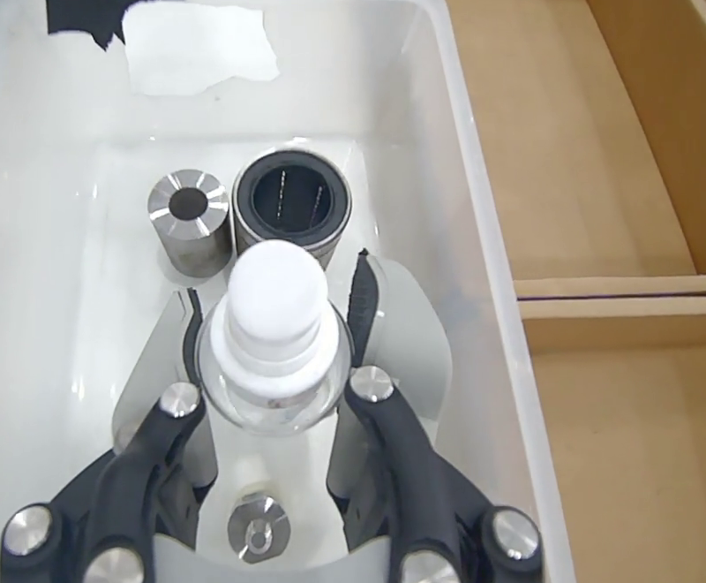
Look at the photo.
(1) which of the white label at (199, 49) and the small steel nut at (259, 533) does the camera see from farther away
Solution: white label
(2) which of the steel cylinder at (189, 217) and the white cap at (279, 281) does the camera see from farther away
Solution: steel cylinder
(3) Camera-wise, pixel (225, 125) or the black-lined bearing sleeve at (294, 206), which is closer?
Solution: black-lined bearing sleeve at (294, 206)
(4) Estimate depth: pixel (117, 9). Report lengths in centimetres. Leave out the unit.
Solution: 17.3
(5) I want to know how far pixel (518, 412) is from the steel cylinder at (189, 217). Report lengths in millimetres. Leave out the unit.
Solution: 156
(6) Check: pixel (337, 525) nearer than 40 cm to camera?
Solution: yes
